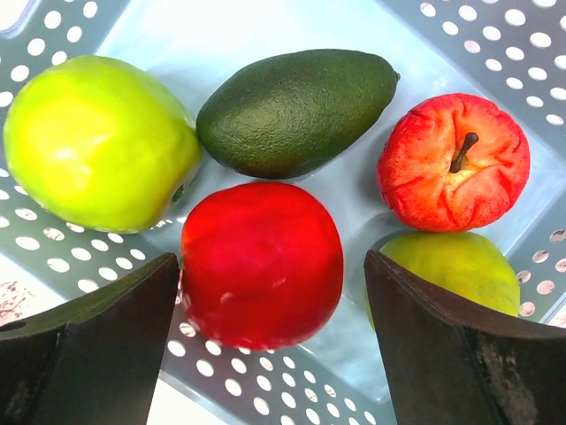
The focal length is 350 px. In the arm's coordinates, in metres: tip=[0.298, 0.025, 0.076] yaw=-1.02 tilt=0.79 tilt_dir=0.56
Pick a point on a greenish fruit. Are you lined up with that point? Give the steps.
Greenish fruit: pixel (455, 270)
Spot straight below the gripper: (271, 260)
Error right in the image ≈ 0.081 m
Error up in the image ≈ -0.006 m
Image right, in the arm's axes = (cos(yaw), sin(yaw)) = (cos(-1.02), sin(-1.02)) = (0.523, -0.852)
Image up, in the arm's axes = (-sin(yaw), cos(yaw)) = (0.852, 0.523)
Move = error right · image right + error up · image up = 0.081 · (0.523, -0.852) + (-0.006) · (0.852, 0.523) = (0.037, -0.072) m
Target = tip + move = (0.298, 0.025) + (0.037, -0.072) = (0.335, -0.047) m
Length of the move = √(0.037² + (-0.072)²) = 0.081 m
Lined up (within 0.02 m)? 0.081 ≥ 0.02, so no
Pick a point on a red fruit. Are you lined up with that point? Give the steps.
Red fruit: pixel (261, 266)
Spot straight below the gripper: (271, 260)
Error right in the image ≈ -0.003 m
Error up in the image ≈ 0.002 m
Image right, in the arm's axes = (cos(yaw), sin(yaw)) = (cos(-1.02), sin(-1.02)) = (0.523, -0.852)
Image up, in the arm's axes = (-sin(yaw), cos(yaw)) = (0.852, 0.523)
Move = error right · image right + error up · image up = -0.003 · (0.523, -0.852) + 0.002 · (0.852, 0.523) = (0.000, 0.004) m
Target = tip + move = (0.298, 0.025) + (0.000, 0.004) = (0.298, 0.029) m
Length of the move = √(0.000² + 0.004²) = 0.004 m
Lined up (within 0.02 m)? 0.004 < 0.02, so yes
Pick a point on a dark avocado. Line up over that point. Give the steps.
Dark avocado: pixel (296, 111)
Spot straight below the gripper: (271, 260)
Error right in the image ≈ 0.012 m
Error up in the image ≈ 0.063 m
Image right, in the arm's axes = (cos(yaw), sin(yaw)) = (cos(-1.02), sin(-1.02)) = (0.523, -0.852)
Image up, in the arm's axes = (-sin(yaw), cos(yaw)) = (0.852, 0.523)
Move = error right · image right + error up · image up = 0.012 · (0.523, -0.852) + 0.063 · (0.852, 0.523) = (0.060, 0.023) m
Target = tip + move = (0.298, 0.025) + (0.060, 0.023) = (0.358, 0.048) m
Length of the move = √(0.060² + 0.023²) = 0.064 m
Already lined up (within 0.02 m)? 0.064 ≥ 0.02, so no
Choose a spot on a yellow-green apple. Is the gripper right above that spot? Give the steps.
Yellow-green apple: pixel (97, 142)
Spot straight below the gripper: (271, 260)
Error right in the image ≈ -0.064 m
Error up in the image ≈ 0.049 m
Image right, in the arm's axes = (cos(yaw), sin(yaw)) = (cos(-1.02), sin(-1.02)) = (0.523, -0.852)
Image up, in the arm's axes = (-sin(yaw), cos(yaw)) = (0.852, 0.523)
Move = error right · image right + error up · image up = -0.064 · (0.523, -0.852) + 0.049 · (0.852, 0.523) = (0.008, 0.080) m
Target = tip + move = (0.298, 0.025) + (0.008, 0.080) = (0.306, 0.105) m
Length of the move = √(0.008² + 0.080²) = 0.080 m
Lined up (within 0.02 m)? 0.080 ≥ 0.02, so no
